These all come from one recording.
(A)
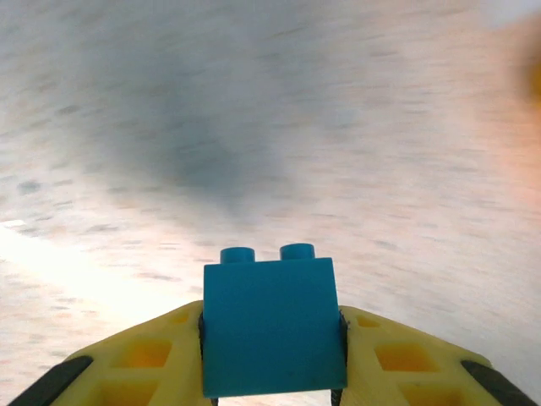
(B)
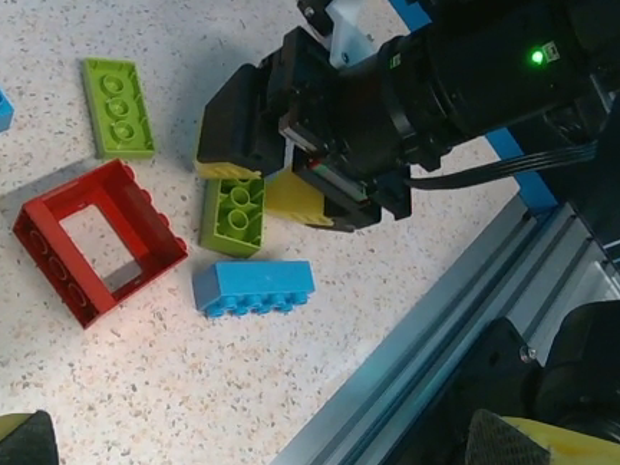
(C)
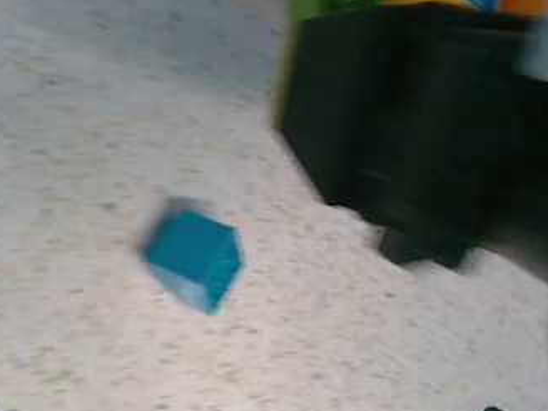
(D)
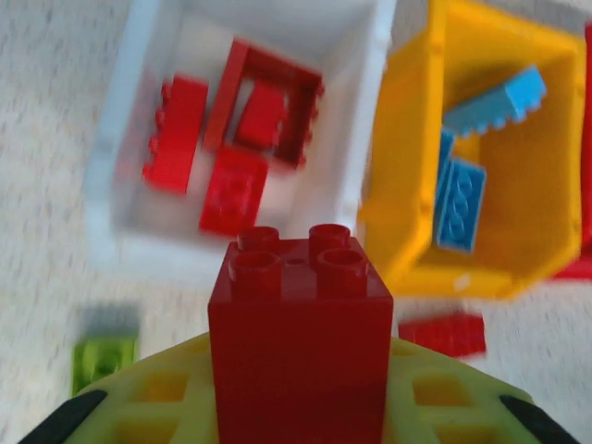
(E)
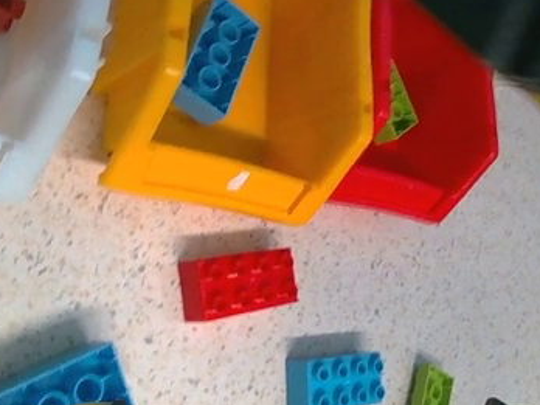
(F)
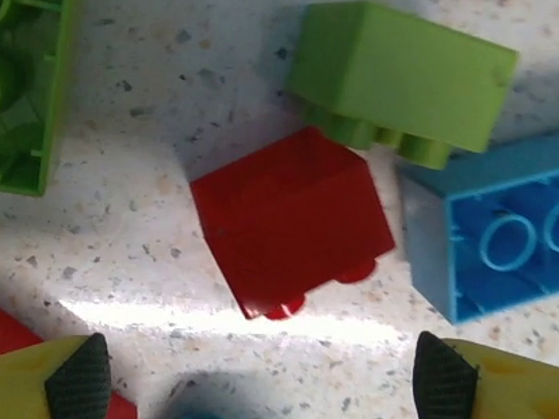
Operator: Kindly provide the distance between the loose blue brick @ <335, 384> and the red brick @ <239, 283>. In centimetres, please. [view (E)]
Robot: 9.1 centimetres
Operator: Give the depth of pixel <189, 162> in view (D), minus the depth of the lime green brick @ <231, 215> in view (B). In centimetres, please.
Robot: -13.1 centimetres
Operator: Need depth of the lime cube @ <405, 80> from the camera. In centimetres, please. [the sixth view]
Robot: 8.9 centimetres
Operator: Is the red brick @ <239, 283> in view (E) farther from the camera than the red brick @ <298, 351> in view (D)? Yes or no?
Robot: yes
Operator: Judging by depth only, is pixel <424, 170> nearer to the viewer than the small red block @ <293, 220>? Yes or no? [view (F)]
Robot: no
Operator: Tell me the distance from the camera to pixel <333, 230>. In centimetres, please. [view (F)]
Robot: 9.5 centimetres
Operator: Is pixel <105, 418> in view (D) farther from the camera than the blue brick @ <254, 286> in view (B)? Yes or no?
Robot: no
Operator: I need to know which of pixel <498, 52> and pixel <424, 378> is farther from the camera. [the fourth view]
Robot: pixel <498, 52>
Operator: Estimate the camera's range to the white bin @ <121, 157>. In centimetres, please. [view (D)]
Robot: 15.5 centimetres
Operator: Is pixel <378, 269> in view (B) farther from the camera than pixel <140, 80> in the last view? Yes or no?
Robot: yes
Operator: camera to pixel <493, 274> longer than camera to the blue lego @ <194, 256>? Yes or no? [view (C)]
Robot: yes
